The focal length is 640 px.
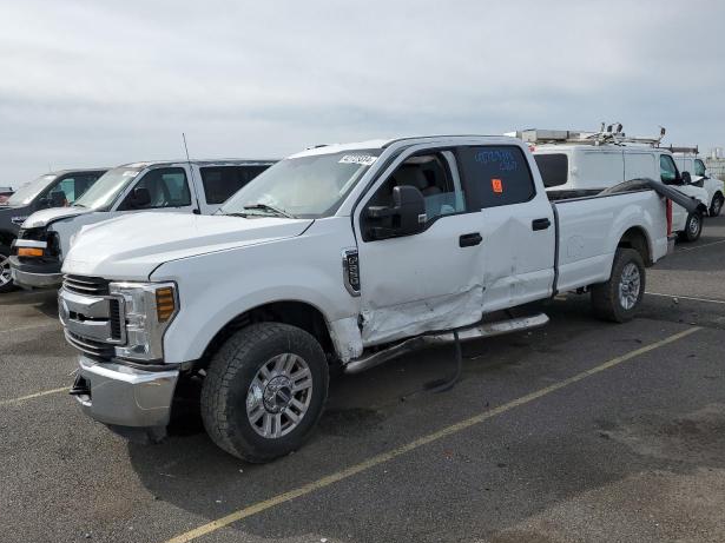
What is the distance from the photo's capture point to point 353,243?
172 inches

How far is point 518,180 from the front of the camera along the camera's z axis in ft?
18.9

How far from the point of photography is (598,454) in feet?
13.0

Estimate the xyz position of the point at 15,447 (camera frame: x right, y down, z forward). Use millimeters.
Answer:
(-2405, 1219, 4389)

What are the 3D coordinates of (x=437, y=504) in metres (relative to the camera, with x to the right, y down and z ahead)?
(0.41, 1.26, 3.43)

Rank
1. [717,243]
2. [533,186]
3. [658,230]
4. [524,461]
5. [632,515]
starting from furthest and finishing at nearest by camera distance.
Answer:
1. [717,243]
2. [658,230]
3. [533,186]
4. [524,461]
5. [632,515]

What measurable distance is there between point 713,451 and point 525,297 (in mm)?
2120

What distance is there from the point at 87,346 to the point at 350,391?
2.18 m

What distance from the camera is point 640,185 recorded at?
295 inches

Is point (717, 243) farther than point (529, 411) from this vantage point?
Yes

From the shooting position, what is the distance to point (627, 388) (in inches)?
202

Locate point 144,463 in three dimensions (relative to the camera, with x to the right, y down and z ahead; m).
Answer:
(-1.41, 1.24, 4.09)

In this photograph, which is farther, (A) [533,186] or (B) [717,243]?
(B) [717,243]

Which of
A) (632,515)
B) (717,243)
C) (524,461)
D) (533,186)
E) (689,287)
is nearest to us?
(632,515)

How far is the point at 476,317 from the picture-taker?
5286mm

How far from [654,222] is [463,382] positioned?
11.7ft

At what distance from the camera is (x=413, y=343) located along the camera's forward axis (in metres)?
4.84

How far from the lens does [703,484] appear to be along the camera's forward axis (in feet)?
11.7

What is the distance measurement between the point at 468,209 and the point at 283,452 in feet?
8.13

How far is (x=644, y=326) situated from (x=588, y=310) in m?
0.88

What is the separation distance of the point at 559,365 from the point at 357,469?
264 cm

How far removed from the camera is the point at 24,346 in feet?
23.3

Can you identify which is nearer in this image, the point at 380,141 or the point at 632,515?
the point at 632,515
